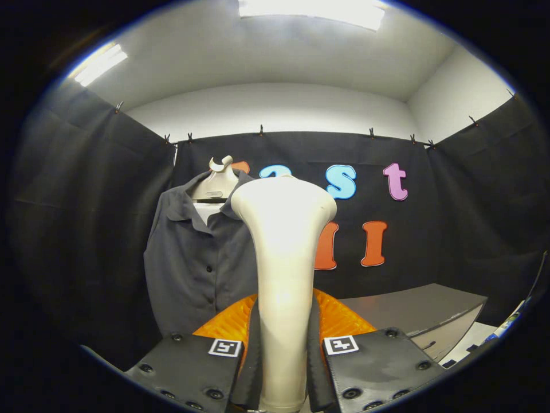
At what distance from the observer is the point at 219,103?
7.110 ft

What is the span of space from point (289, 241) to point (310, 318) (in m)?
0.058

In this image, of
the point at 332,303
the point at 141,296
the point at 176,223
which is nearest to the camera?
the point at 332,303

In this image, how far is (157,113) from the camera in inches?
87.68

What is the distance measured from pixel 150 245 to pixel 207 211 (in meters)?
0.205

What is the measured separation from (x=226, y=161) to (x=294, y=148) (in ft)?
2.808

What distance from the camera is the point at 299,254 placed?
0.117 m

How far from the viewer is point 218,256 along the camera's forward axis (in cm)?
43.5

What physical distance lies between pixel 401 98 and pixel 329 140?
90.00 inches

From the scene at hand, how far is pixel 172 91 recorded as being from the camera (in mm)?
2145

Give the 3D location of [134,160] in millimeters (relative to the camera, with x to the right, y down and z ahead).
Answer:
(-868, -335, 886)

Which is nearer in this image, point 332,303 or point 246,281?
point 332,303

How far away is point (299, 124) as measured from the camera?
2034mm

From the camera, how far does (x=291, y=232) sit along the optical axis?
4.89 inches

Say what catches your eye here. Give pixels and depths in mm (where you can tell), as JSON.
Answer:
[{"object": "thin cable", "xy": [535, 281]}, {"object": "cream garment steamer", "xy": [285, 241], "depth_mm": 121}, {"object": "dark grey buttoned shirt", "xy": [197, 258], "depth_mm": 434}, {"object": "pale hanger", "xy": [215, 182]}]

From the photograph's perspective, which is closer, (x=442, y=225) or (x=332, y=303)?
(x=332, y=303)

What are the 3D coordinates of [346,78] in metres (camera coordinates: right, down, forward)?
(0.982, -2.131, 1.920)

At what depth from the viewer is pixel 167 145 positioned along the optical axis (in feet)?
4.053
